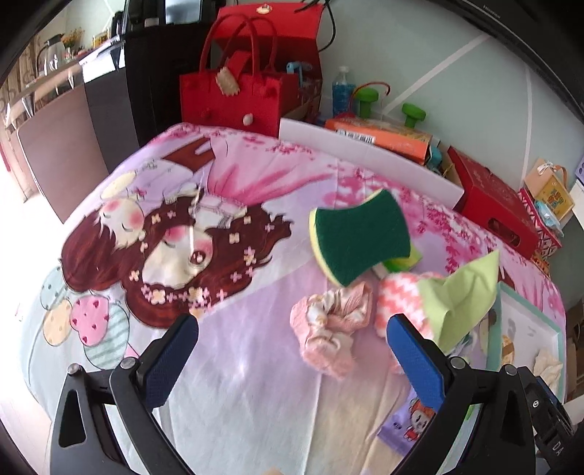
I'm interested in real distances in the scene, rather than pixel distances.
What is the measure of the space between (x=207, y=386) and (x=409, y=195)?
413 mm

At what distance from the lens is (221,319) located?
0.637 ft

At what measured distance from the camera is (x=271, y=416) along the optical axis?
14.9 centimetres

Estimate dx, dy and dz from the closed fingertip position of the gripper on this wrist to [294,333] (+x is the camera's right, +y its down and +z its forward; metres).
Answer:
(0.003, 0.039, 0.066)

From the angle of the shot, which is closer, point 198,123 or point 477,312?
point 477,312

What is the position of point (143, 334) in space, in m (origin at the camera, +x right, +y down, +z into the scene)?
(-0.141, 0.080, 0.171)

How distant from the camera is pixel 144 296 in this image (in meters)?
0.194

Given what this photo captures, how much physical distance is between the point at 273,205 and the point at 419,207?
254mm

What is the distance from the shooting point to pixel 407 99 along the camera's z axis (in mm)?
493

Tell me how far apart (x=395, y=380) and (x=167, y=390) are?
19.9cm

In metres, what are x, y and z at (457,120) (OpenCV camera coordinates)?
(0.515, -0.403, 0.459)

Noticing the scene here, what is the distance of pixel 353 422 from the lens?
5.91 inches

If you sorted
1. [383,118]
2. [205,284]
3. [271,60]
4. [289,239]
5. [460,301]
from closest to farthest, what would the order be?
[460,301]
[205,284]
[289,239]
[271,60]
[383,118]

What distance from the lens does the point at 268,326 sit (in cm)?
19.6

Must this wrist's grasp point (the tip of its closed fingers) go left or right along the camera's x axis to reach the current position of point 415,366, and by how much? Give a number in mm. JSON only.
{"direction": "right", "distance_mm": 52}

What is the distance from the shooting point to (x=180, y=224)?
0.250 m

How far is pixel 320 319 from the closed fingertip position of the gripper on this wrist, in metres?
0.056

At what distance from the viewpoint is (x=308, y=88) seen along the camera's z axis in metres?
0.488

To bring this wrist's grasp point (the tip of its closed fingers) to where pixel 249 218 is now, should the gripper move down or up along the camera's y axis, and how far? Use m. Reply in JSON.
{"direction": "up", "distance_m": 0.075}

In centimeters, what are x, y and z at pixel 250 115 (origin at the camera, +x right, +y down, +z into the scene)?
(-8.8, -30.0, 42.6)

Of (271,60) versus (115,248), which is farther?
(271,60)

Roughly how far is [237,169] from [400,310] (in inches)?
11.73

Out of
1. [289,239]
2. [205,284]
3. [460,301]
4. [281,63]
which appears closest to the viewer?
[460,301]

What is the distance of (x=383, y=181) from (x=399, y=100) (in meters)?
0.391

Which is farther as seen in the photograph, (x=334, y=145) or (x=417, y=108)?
(x=417, y=108)

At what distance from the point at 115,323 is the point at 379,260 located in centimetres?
27.4

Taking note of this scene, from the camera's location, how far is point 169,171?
295 mm
